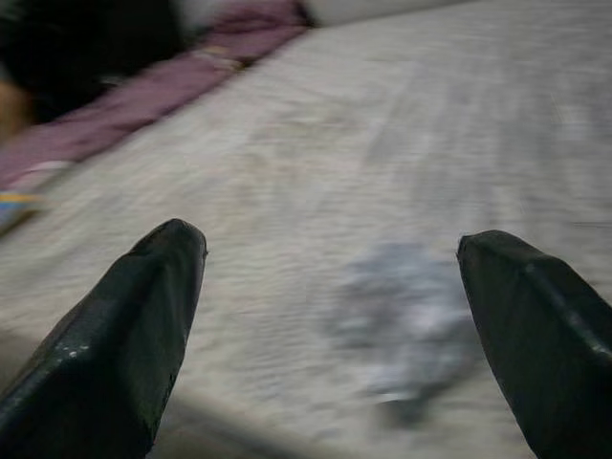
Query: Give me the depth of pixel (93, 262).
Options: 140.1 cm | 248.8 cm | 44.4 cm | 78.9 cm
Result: 44.4 cm
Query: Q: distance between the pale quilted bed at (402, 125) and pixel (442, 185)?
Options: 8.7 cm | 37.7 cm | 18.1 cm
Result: 18.1 cm
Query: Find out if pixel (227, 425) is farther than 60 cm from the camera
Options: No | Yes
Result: No
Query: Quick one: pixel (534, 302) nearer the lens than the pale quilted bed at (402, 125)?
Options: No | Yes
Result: Yes
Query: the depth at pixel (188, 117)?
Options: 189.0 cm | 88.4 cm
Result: 88.4 cm
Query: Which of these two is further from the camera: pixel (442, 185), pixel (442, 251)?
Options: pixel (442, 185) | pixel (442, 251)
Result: pixel (442, 185)
